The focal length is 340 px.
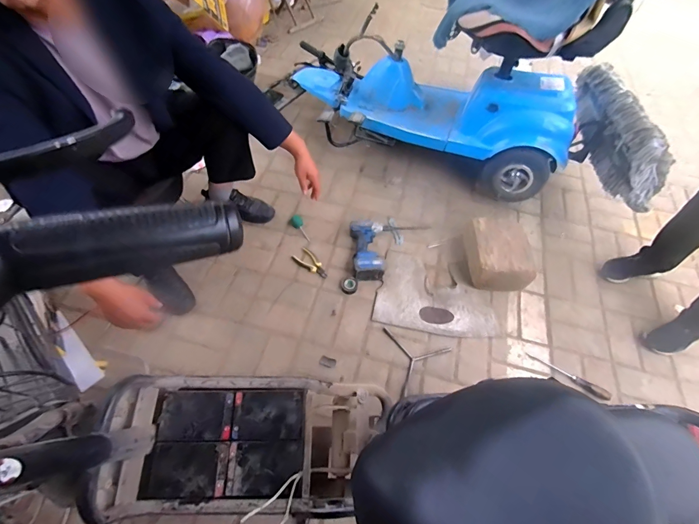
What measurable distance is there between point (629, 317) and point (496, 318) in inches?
20.81

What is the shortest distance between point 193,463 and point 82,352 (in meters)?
0.581

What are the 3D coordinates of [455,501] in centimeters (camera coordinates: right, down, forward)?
(10.1, 22.9, 32.8)

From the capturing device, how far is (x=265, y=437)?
718 mm

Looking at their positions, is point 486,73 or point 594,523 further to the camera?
point 486,73

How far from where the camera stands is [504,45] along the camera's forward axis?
1.065m

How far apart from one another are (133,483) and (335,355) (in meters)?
0.562

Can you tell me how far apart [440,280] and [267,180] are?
2.643 feet

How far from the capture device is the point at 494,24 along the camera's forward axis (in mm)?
1034

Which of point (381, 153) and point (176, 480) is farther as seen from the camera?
point (381, 153)

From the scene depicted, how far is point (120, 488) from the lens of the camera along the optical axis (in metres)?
0.640

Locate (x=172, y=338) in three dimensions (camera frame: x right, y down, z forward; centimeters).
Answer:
(-54.8, 23.8, 106.5)

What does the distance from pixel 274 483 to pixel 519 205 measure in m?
1.305

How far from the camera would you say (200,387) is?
2.417 feet

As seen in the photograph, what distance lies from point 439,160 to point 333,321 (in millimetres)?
935

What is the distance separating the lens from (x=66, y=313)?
1075 millimetres

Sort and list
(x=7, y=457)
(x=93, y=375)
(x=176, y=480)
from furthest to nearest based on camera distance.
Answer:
(x=93, y=375)
(x=176, y=480)
(x=7, y=457)

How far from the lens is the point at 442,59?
78.84 inches

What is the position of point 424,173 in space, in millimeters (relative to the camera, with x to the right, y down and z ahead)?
(334, -392, 1530)

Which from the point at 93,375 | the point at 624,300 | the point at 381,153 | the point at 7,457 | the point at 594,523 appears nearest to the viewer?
the point at 594,523

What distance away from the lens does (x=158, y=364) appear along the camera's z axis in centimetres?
103.0

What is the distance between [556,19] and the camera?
0.986m
